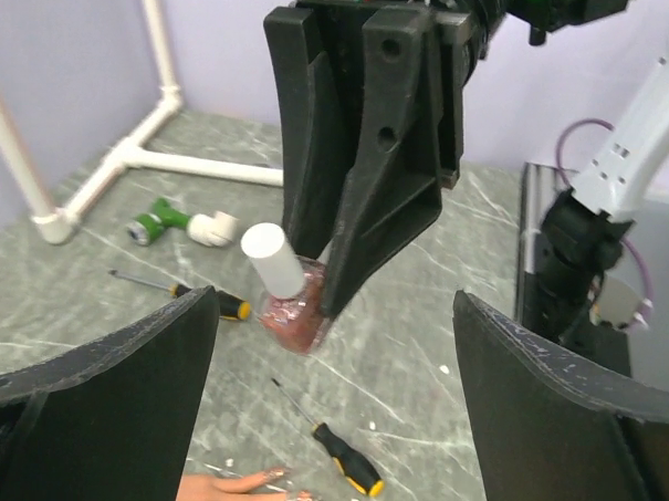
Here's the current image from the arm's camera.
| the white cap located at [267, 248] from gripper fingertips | 4 cm |
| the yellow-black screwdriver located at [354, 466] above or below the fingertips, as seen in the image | below |
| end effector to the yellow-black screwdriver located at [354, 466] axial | 4 cm |
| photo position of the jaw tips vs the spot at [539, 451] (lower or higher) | higher |
